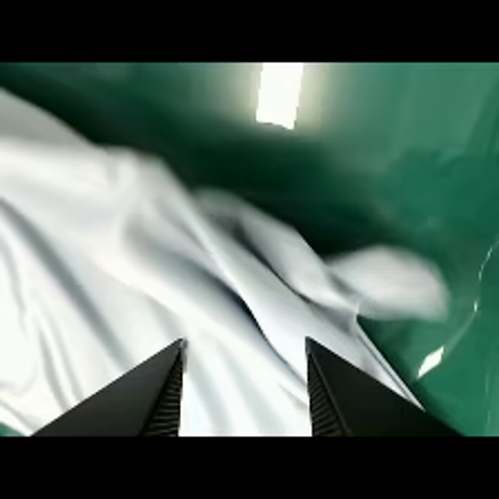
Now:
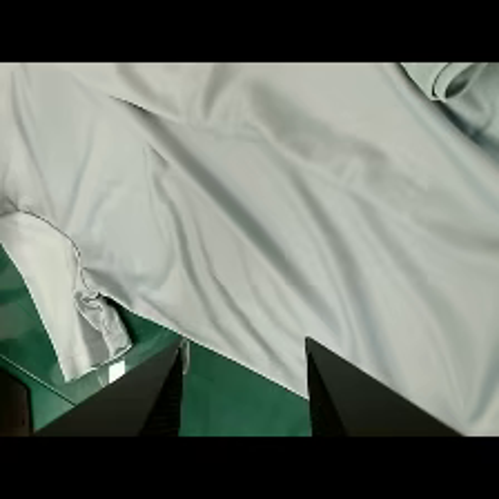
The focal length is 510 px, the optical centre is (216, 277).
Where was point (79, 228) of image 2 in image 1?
out of view
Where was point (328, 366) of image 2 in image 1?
on the gripper
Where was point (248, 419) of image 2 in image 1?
out of view
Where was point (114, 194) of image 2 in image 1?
out of view
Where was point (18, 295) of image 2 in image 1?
out of view
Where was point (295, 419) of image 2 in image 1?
out of view
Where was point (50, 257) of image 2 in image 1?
out of view
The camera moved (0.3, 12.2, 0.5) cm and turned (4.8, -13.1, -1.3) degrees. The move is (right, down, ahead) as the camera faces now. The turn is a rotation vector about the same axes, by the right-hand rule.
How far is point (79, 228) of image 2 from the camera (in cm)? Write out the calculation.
Match in image 1: out of view, so can't triangulate
Depth ≈ 47.4 cm
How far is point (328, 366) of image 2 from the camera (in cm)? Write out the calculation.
Match in image 1: it moves with the camera, so can't triangulate
Depth ≈ 14.1 cm
